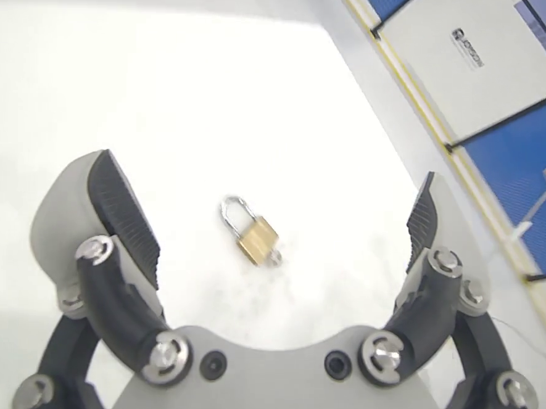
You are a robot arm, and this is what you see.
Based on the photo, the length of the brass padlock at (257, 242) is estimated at 9.9 cm.
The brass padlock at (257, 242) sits 32.7 cm from the camera.
